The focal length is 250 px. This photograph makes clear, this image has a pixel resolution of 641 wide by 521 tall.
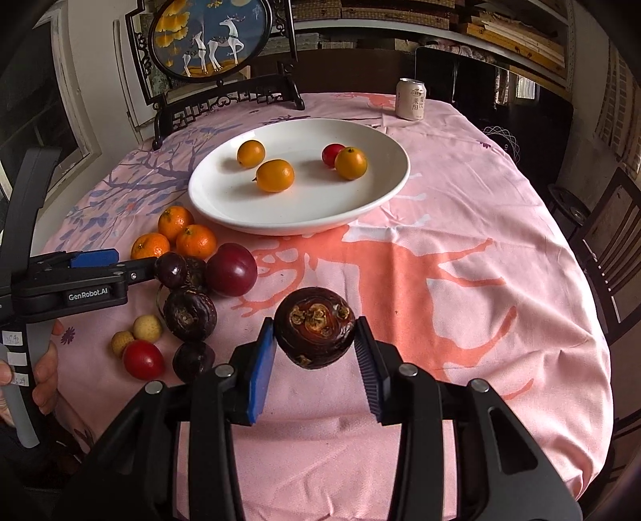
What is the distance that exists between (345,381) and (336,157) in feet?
0.736

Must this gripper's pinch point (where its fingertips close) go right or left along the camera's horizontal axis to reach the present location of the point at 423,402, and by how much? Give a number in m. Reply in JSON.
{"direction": "right", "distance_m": 0.031}

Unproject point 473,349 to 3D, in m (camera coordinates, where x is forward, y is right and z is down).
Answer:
(0.140, 0.110, 0.062)

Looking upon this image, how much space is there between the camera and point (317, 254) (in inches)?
8.20

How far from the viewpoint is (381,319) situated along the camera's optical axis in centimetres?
16.5

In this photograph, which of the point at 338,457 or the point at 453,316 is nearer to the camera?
the point at 338,457

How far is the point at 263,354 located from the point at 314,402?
67mm

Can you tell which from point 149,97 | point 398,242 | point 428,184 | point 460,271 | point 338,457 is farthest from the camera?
point 149,97

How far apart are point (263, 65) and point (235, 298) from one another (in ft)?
4.485

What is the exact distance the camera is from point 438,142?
340 millimetres

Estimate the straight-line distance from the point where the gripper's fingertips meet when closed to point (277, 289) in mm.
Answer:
69

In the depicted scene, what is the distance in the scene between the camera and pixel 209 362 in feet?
0.451

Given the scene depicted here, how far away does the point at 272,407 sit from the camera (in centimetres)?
13.0

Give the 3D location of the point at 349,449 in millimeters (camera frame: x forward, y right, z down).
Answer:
(107, 18, 104)

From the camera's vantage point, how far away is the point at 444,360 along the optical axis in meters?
0.139

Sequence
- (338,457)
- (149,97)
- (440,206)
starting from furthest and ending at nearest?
(149,97), (440,206), (338,457)

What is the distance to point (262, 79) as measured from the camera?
0.485 m

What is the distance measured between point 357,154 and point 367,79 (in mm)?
1045

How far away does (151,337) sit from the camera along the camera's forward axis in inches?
5.91

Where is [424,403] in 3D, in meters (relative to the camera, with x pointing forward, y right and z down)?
(0.059, 0.032, 0.042)

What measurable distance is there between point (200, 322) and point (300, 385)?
7.9 centimetres

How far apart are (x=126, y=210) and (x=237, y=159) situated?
19.8cm

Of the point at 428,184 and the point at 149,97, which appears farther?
the point at 149,97

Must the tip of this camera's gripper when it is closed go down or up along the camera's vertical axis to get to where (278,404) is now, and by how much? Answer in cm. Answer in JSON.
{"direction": "down", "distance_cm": 5.1}

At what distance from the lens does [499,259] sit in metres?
0.183

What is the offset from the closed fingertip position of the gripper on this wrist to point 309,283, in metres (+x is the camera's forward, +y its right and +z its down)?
(0.061, -0.007, -0.020)

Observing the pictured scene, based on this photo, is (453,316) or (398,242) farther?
(398,242)
